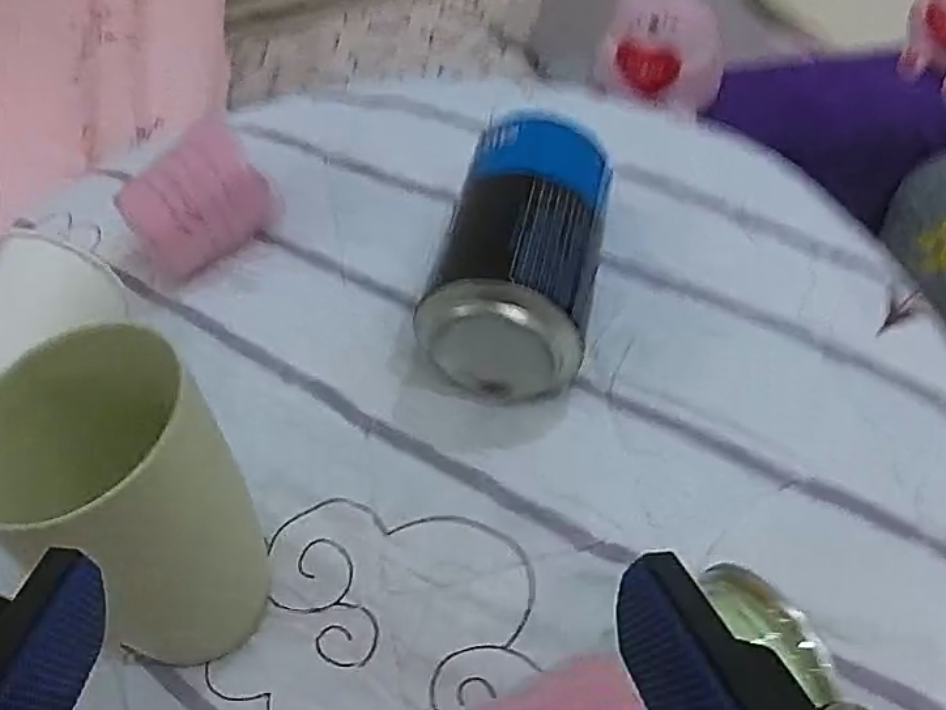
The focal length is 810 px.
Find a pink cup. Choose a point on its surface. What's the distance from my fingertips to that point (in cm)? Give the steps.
Where the fingertips would meet: at (365, 579), depth ≈ 12.9 cm
Pink cup: at (200, 199), depth ≈ 37.4 cm
Ahead = object depth - fingertip depth = 37.4 - 12.9 = 24.5 cm
Right of the fingertips ≈ -7.6 cm
Down from the fingertips ≈ -11.1 cm
Distance = √(ahead² + right² + down²) = √(24.5² + (-7.6)² + (-11.1)²) = 28.0 cm
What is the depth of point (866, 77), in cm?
63.0
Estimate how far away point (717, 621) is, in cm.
9.2
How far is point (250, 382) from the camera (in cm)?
34.5
